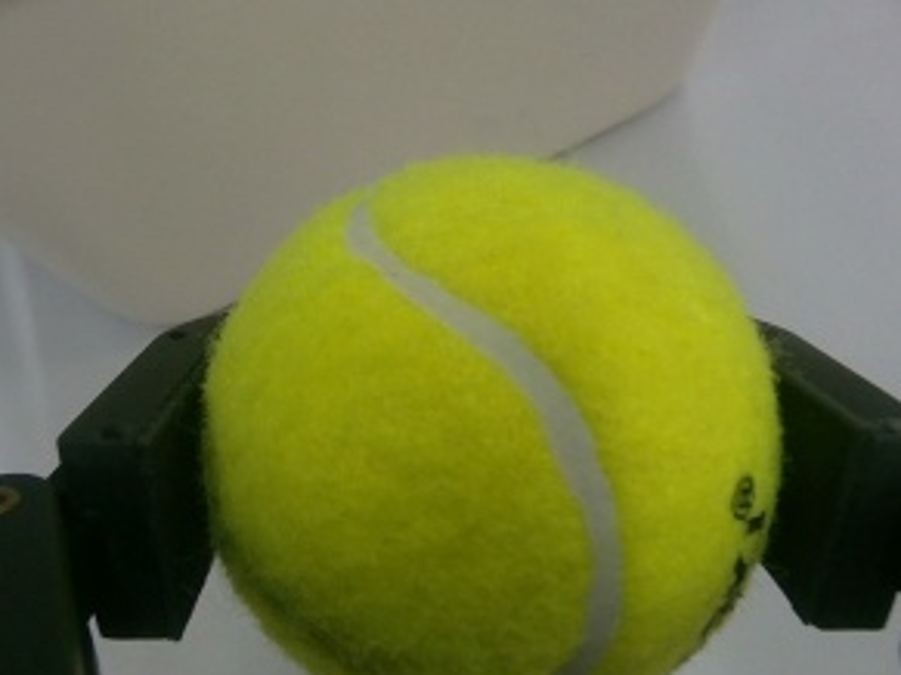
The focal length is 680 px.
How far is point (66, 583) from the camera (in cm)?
6.0
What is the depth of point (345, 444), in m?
0.064
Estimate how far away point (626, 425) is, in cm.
6.1
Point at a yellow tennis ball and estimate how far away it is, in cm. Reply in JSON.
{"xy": [490, 459], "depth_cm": 6.1}
